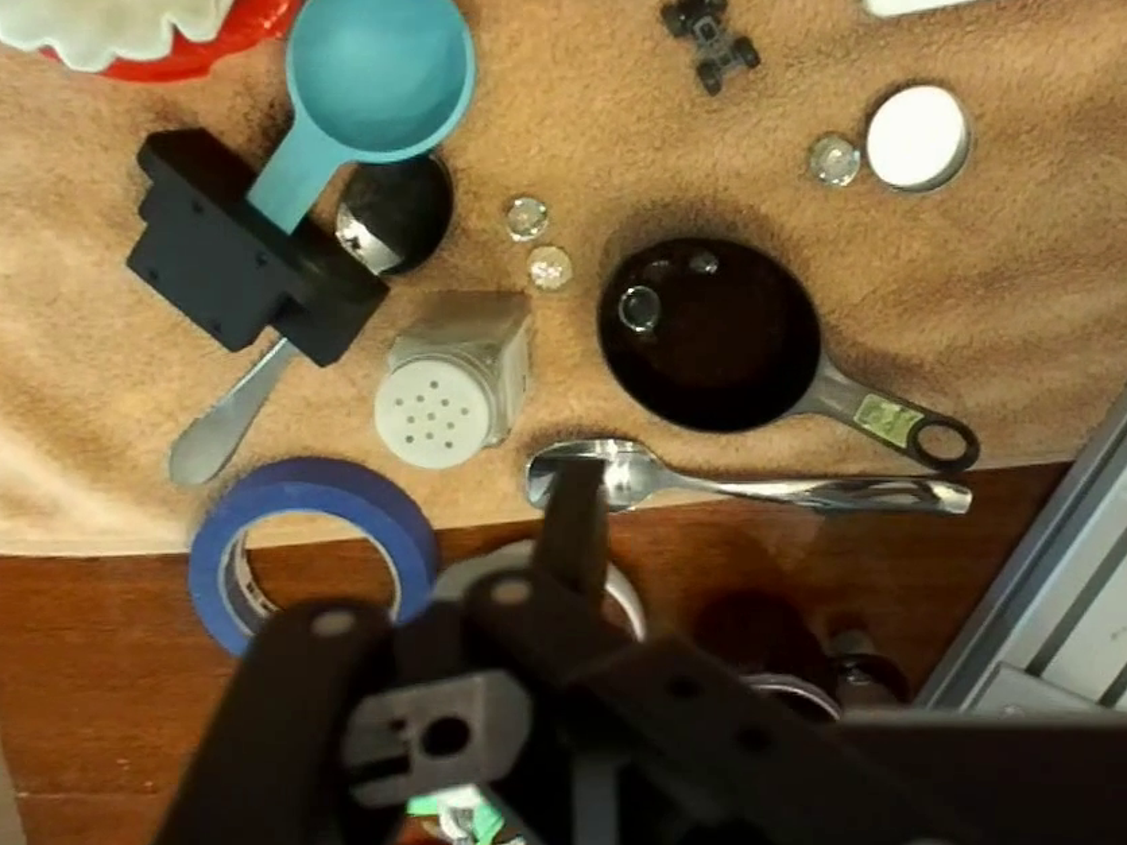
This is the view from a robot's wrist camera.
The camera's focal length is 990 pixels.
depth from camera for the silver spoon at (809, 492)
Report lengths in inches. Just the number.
18.4
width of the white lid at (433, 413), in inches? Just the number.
1.6
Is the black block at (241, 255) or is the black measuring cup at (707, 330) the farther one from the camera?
black measuring cup
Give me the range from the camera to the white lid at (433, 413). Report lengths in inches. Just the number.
13.5
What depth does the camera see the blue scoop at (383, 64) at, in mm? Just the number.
398
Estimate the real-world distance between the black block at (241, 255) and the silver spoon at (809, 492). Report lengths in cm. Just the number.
26.5
